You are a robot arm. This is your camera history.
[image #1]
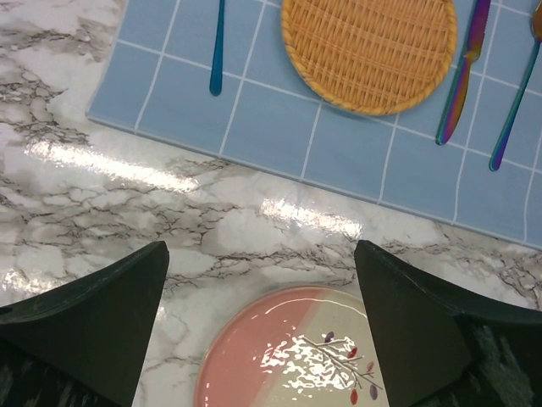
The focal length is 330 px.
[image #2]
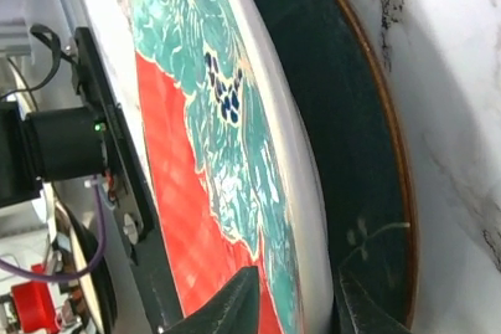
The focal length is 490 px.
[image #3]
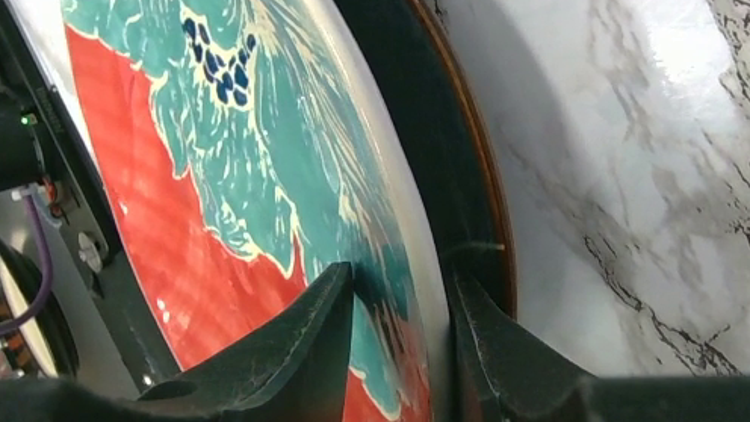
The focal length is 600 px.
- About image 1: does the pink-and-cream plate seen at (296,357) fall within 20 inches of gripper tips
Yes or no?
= Yes.
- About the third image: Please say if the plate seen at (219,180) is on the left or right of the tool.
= left
